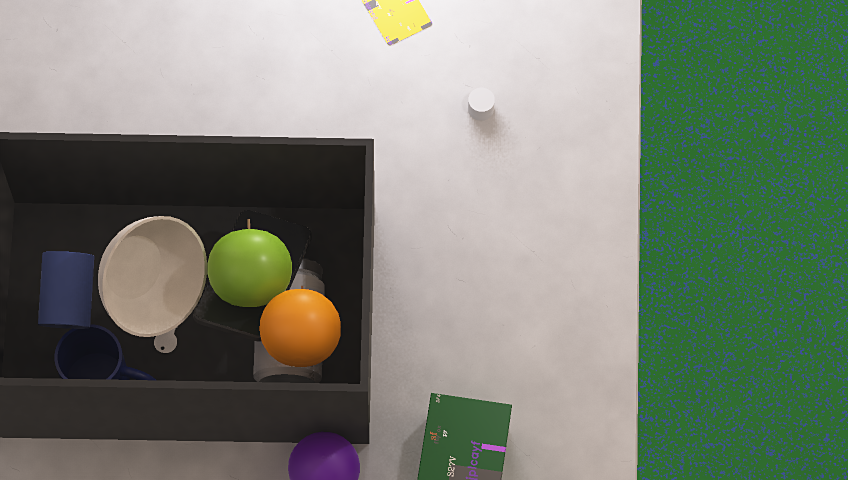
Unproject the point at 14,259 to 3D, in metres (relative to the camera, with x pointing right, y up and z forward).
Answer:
(-0.420, -0.020, 2.784)

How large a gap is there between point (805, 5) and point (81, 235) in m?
1.42

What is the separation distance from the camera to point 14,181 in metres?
2.75

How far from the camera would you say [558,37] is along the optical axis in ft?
9.47

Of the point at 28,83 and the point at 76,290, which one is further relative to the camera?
the point at 28,83

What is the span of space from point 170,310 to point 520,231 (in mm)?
388

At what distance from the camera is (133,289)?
8.681ft

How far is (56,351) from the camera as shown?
2.66 m

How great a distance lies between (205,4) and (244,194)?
0.24 m

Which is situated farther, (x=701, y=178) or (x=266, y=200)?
(x=701, y=178)

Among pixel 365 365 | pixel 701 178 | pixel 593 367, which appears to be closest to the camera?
pixel 365 365

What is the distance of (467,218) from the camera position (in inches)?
110.59

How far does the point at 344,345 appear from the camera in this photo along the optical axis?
108.43 inches

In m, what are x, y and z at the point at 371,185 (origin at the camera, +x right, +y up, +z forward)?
(-0.051, 0.053, 2.637)

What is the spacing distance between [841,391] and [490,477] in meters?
1.13

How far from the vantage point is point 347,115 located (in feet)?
9.35

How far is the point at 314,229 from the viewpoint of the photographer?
9.185ft
